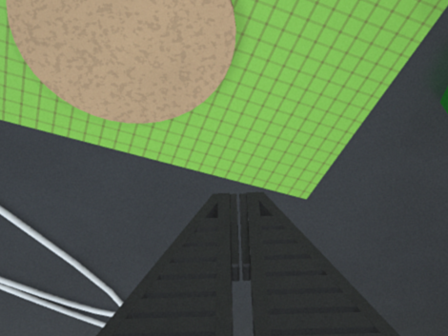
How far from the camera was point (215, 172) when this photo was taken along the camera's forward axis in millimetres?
268

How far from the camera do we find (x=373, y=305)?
14.93 inches

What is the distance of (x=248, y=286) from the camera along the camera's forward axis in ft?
1.173

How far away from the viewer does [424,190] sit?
281 millimetres

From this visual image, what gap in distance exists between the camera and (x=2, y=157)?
0.259 m

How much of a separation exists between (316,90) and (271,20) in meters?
0.047

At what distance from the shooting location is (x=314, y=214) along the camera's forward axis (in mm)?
297

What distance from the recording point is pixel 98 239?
313 millimetres

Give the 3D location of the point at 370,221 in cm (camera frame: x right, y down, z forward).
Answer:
(10.1, 3.7, 30.2)

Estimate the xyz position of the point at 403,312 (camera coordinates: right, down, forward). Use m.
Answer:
(0.159, 0.128, 0.389)

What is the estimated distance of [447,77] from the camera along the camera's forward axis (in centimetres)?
22.4

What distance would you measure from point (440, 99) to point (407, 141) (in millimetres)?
31

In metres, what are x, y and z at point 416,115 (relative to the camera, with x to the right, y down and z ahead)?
(0.106, -0.029, 0.241)

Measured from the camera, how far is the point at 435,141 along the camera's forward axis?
9.98 inches
